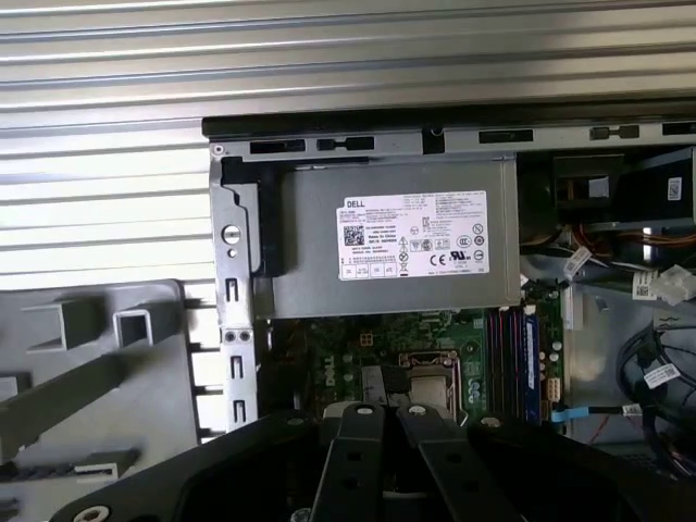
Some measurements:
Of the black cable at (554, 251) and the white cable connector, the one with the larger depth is the black cable.
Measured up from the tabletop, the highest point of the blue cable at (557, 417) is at 21 millimetres.
